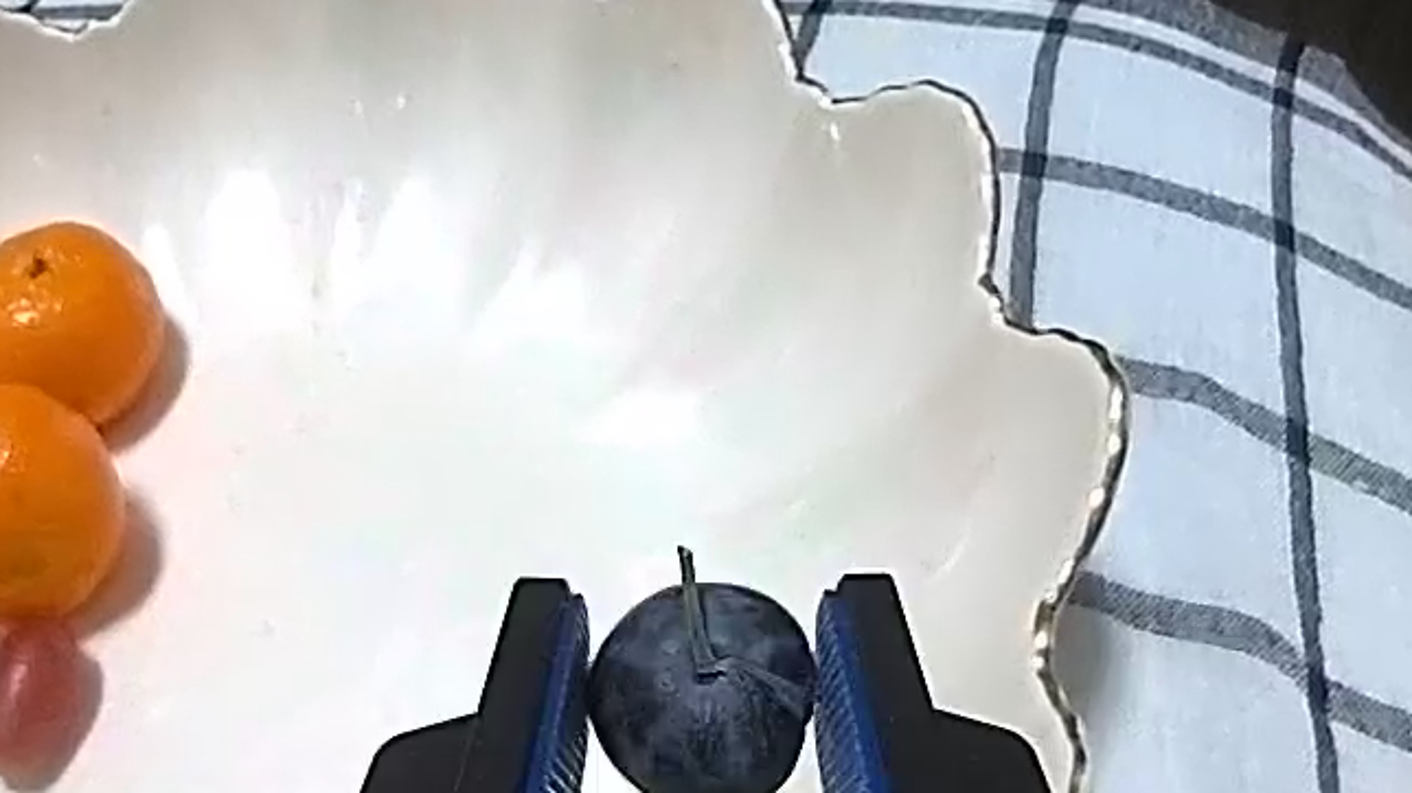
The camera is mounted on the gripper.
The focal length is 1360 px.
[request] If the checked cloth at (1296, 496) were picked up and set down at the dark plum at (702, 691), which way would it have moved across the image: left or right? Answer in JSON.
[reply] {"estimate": "left"}
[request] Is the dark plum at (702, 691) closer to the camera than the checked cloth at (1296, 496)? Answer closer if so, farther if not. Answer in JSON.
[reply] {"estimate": "closer"}
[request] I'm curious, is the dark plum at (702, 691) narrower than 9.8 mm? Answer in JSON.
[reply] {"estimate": false}
